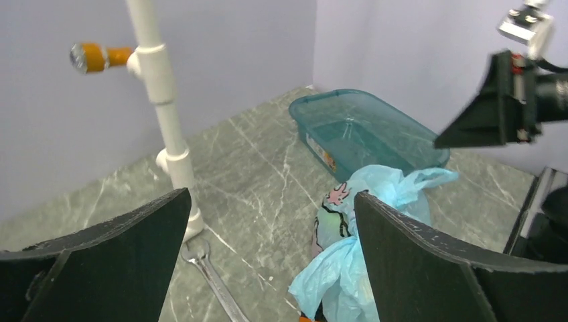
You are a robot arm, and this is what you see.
Is the bag at 382,184 closer to the right or left edge of the photo?
A: left B: right
B

In the picture, is moving to the bag at 382,184 from the centre a move towards or away from the left edge?
A: towards B: away from
B

